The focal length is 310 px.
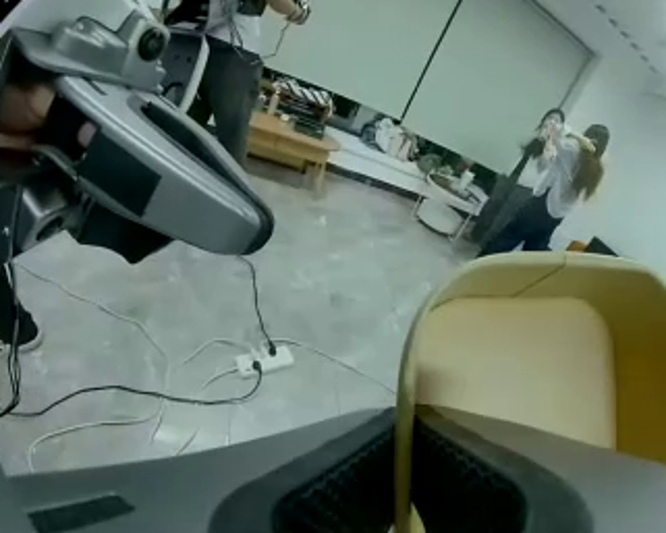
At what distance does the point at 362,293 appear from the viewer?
1.897 meters

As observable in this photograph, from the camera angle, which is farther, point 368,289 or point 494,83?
point 494,83

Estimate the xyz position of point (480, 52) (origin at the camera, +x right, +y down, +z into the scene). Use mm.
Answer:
(1437, -2272, 2628)

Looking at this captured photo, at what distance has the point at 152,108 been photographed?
14.9 cm

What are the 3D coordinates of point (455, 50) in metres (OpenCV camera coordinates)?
(1.154, -2.242, 2.644)

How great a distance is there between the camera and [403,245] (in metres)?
2.581

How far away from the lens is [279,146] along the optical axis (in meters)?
2.465

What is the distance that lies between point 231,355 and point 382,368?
0.692 metres

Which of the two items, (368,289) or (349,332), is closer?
(349,332)

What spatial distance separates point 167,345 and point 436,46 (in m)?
3.333

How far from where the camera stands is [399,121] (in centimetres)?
316.8

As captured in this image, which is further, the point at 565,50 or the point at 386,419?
the point at 565,50

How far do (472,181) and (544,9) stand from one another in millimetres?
2110

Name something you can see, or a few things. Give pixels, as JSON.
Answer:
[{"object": "tub", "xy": [550, 359]}]

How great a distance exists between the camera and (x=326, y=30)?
259.5 centimetres

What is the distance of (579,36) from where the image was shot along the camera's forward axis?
7.307 ft

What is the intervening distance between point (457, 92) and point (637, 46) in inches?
93.30

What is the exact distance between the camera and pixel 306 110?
263.7 cm
